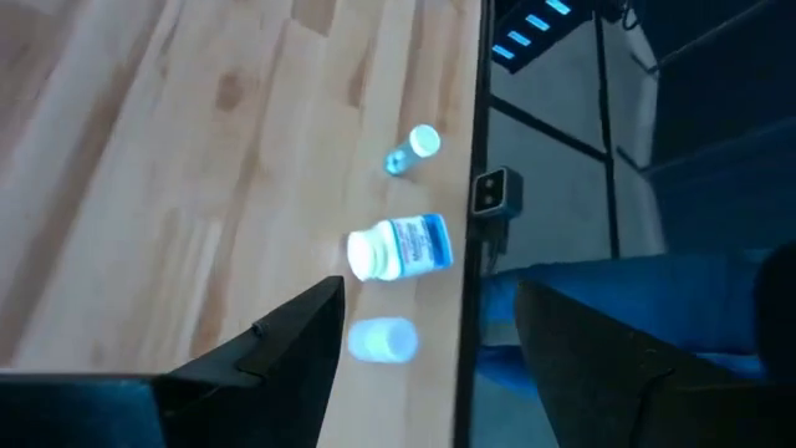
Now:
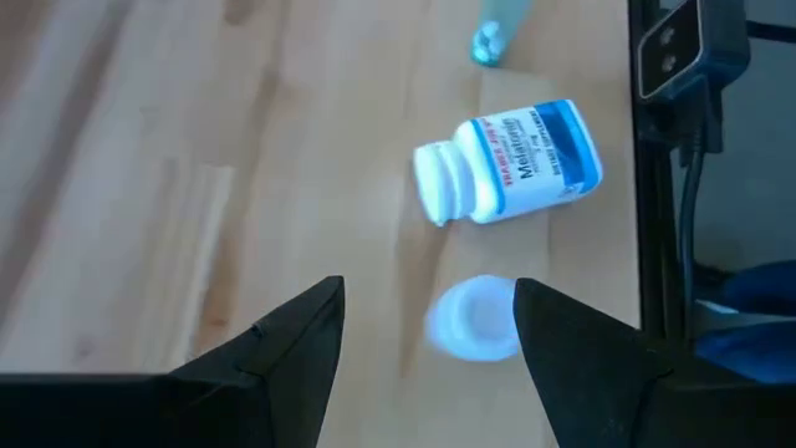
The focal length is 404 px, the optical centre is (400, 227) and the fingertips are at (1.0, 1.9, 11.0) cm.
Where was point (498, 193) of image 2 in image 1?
[401, 266]
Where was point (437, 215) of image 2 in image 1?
[363, 275]
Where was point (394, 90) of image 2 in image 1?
[336, 182]
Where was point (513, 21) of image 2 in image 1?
[413, 155]
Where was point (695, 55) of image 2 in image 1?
[500, 202]
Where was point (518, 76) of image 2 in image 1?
[410, 184]
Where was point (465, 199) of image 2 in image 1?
[381, 267]
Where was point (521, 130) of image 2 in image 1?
[416, 231]
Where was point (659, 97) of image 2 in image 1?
[481, 215]
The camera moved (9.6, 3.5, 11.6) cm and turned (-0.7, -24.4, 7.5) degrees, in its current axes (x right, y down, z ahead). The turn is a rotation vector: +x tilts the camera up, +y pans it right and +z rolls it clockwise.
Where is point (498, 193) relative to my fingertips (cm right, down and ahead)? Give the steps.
In image 1: (401, 266)
Lens distortion: small
Corrected for the turn = (401, 266) rotated by (0.7, 24.4, -7.5) degrees = (589, 252)
Disparity in x = 589 - 498 = 91 px
Pixels from centre = 589 - 400 = 189 px
Depth = (focal length · move right - pixels from centre · move ahead) / disparity = (404 · 9.6 - 189 · 11.6) / 91 = (3878.4 - 2192.4) / 91 = 1686 / 91 = 18.5 cm
Right of the camera = (x - centre x) · depth / focal length = (498 - 400) · 18.5 / 404 = 4.5 cm
Down from the camera = (y - centre y) · depth / focal length = (193 - 227) · 18.5 / 404 = -1.6 cm
Offset = (right, down, depth) - fingertips = (4.5, -1.6, 18.5) - (1.0, 1.9, 11.0) = (3.5, -3.5, 7.5) cm
Would closing now pinch that exact spot? no
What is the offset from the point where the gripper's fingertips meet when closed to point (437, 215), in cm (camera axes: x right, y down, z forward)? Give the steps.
In image 1: (363, 275)
Lens distortion: small
Corrected for the turn = (363, 275) rotated by (0.7, 24.4, -7.5) degrees = (547, 265)
Disparity in x = 547 - 437 = 110 px
Pixels from centre = 547 - 400 = 147 px
Depth = (focal length · move right - pixels from centre · move ahead) / disparity = (404 · 9.6 - 147 · 11.6) / 110 = (3878.4 - 1705.2) / 110 = 2173.2 / 110 = 19.8 cm
Right of the camera = (x - centre x) · depth / focal length = (437 - 400) · 19.8 / 404 = 1.8 cm
Down from the camera = (y - centre y) · depth / focal length = (215 - 227) · 19.8 / 404 = -0.6 cm
Offset = (right, down, depth) - fingertips = (1.8, -0.6, 19.8) - (1.0, 1.9, 11.0) = (0.8, -2.5, 8.8) cm
Would closing now pinch that exact spot? no
